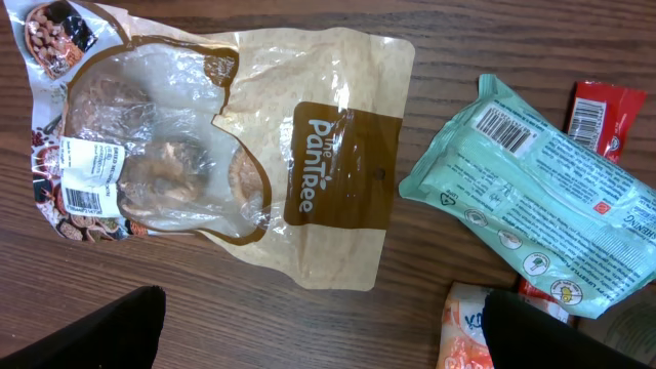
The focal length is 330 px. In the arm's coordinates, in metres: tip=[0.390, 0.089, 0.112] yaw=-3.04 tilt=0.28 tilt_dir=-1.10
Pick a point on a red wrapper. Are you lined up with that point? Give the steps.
Red wrapper: at (607, 107)
Spot straight below the gripper: (343, 213)
Offset right in the picture ~ 0.140 m
Offset up in the picture ~ 0.062 m
Picture right, in the arm's axes = (cos(yaw), sin(yaw)) = (cos(-3.04), sin(-3.04)) = (-0.995, -0.101)
Picture up, in the arm's axes = (-sin(yaw), cos(yaw)) = (0.101, -0.995)
Move = offset right * picture right + offset up * picture up = 0.140 * (-0.995, -0.101) + 0.062 * (0.101, -0.995) = (-0.133, -0.076) m
New position = tip + move = (0.390, 0.089) + (-0.133, -0.076) = (0.257, 0.013) m
Length of the move = sqrt((-0.133)**2 + (-0.076)**2) = 0.153 m
Lined up (within 0.02 m)? 0.153 >= 0.02, so no
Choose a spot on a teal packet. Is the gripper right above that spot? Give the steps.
Teal packet: at (551, 204)
Spot straight below the gripper: (343, 213)
Offset right in the picture ~ 0.106 m
Offset up in the picture ~ 0.012 m
Picture right, in the arm's axes = (cos(yaw), sin(yaw)) = (cos(-3.04), sin(-3.04)) = (-0.995, -0.101)
Picture up, in the arm's axes = (-sin(yaw), cos(yaw)) = (0.101, -0.995)
Move = offset right * picture right + offset up * picture up = 0.106 * (-0.995, -0.101) + 0.012 * (0.101, -0.995) = (-0.104, -0.023) m
New position = tip + move = (0.390, 0.089) + (-0.104, -0.023) = (0.286, 0.066) m
Length of the move = sqrt((-0.104)**2 + (-0.023)**2) = 0.107 m
Lined up (within 0.02 m)? 0.107 >= 0.02, so no
